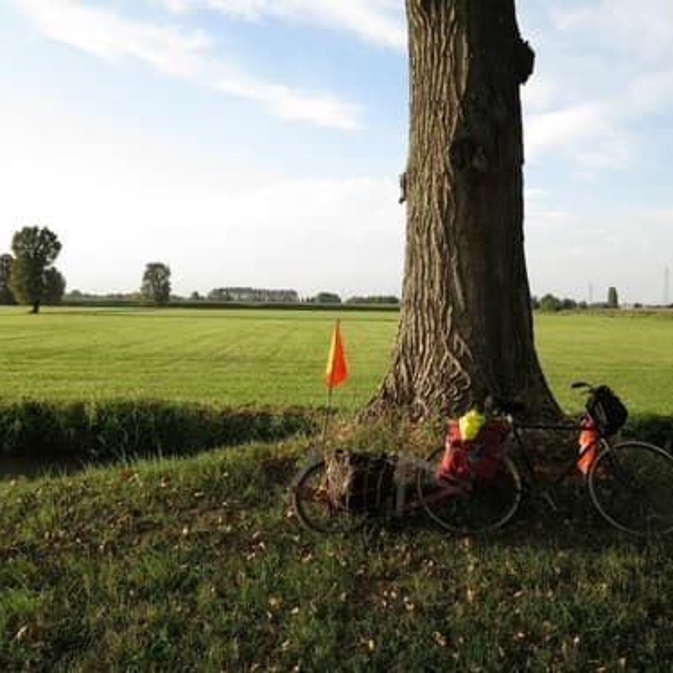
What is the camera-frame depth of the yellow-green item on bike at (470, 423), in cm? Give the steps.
Edges: (471, 409), (471, 440)
True size across the line of sight ≈ 24.4 cm
Size in pixels = 440 − 409 = 31 px
Focal length ≈ 700 px
Distance from the camera = focal length × true size ÷ size in pixels = 700 × 24.4 ÷ 31 = 551.0 cm
